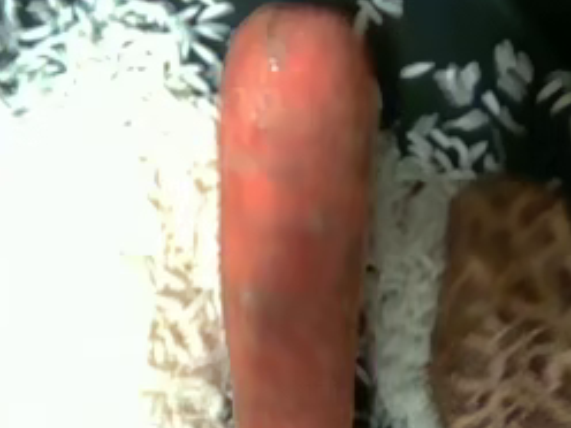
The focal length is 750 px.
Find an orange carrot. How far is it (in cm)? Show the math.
Position in the image: (300, 109)
Edge pixels: (225, 320), (356, 328)
Span in pixels = √((356 - 225)² + (328 - 320)²) = 131 px
Actual span ≈ 2.4 cm
Depth = focal length × actual span / span in pixels = 750 × 2.4 / 131 = 13.7 cm
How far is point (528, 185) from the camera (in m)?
0.15
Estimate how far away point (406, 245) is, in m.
0.15
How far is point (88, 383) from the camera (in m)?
0.16
